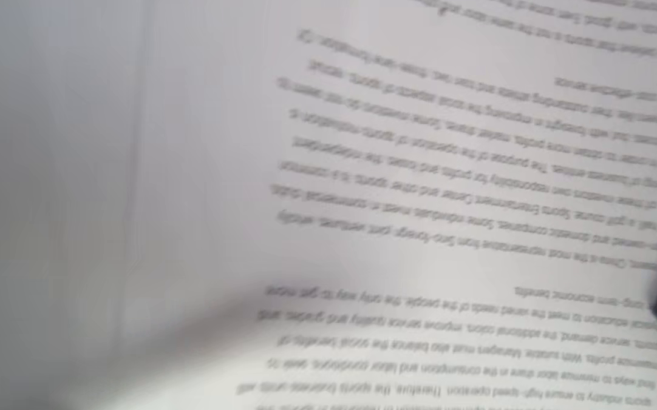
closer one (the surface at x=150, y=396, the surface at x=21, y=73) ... The surface at x=21, y=73
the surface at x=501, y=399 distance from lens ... 13 centimetres
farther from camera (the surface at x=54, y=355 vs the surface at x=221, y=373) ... The surface at x=221, y=373
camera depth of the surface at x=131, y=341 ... 9 centimetres
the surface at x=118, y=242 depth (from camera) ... 9 centimetres
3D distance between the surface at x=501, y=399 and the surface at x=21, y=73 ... 15 centimetres
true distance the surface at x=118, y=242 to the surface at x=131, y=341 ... 2 centimetres
